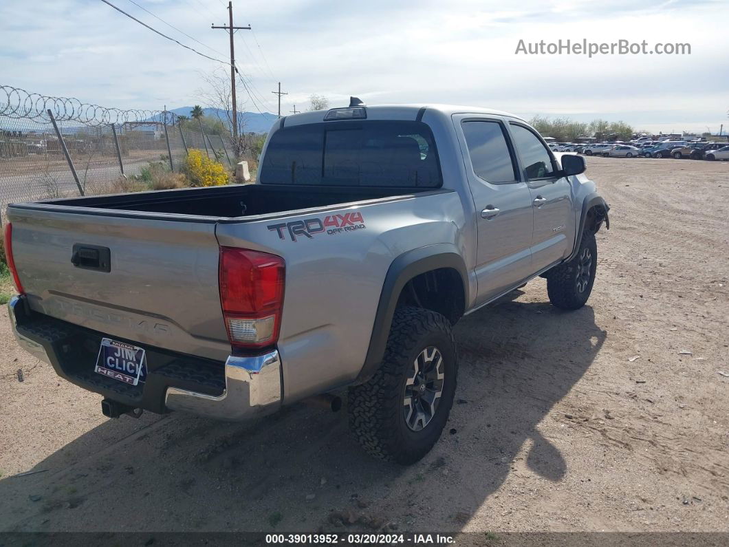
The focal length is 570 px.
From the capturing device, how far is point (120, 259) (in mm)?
2578

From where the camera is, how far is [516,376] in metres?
4.46

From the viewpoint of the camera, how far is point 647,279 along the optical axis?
720 cm

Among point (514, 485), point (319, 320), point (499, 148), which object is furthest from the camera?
point (499, 148)

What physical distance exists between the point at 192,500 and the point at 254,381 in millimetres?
1140

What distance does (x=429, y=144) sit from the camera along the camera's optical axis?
3812mm

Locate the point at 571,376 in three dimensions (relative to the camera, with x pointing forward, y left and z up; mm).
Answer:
(4457, -1630, -805)

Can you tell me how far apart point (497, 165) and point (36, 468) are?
3.65 m

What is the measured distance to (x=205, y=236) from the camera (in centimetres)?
231

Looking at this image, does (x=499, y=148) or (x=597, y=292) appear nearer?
(x=499, y=148)

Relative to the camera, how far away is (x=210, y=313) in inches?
93.8

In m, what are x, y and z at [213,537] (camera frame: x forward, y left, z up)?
(2.74, 0.73, -1.27)

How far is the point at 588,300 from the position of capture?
640 centimetres

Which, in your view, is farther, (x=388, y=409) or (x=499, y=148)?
(x=499, y=148)

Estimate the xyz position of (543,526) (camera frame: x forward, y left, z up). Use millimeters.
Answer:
(2772, -876, -1234)

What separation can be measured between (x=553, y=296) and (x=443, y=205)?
2.85 meters

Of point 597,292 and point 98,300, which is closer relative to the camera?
point 98,300

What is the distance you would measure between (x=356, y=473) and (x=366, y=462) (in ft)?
0.43

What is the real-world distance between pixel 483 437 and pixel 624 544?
1.06 m

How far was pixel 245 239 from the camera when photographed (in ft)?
7.43

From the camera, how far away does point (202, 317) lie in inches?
95.0

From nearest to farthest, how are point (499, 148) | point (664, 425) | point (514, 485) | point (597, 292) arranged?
point (514, 485), point (664, 425), point (499, 148), point (597, 292)

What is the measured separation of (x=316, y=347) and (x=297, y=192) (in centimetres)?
205
